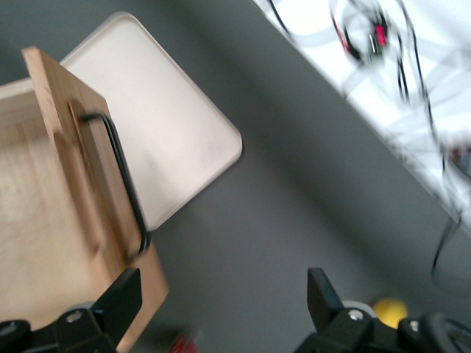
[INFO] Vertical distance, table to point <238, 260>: 0.0 inches
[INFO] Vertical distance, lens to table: 22.8 inches
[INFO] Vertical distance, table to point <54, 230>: 10.7 inches
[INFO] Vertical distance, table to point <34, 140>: 10.6 inches
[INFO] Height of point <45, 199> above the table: 10.5 inches
